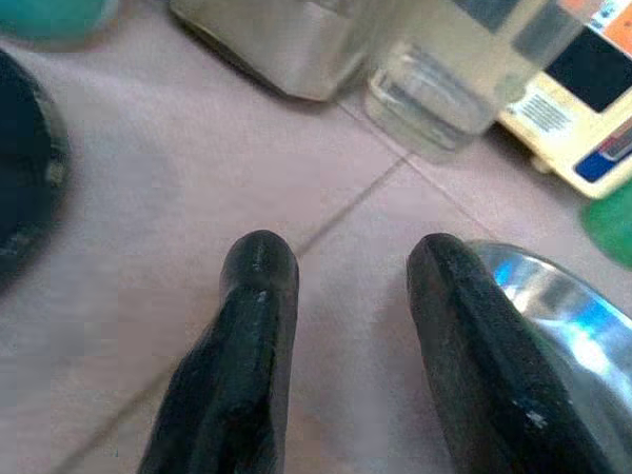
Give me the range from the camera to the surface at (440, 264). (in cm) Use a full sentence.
The scene depth at the surface at (440, 264) is 8.2 cm.
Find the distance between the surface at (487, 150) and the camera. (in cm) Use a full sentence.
The distance between the lens and the surface at (487, 150) is 31.9 cm.
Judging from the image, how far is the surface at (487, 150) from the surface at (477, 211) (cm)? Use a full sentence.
The segment joining the surface at (487, 150) and the surface at (477, 211) has a length of 7.5 cm.
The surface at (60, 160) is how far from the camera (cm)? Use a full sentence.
The camera sees the surface at (60, 160) at a depth of 14.4 cm.
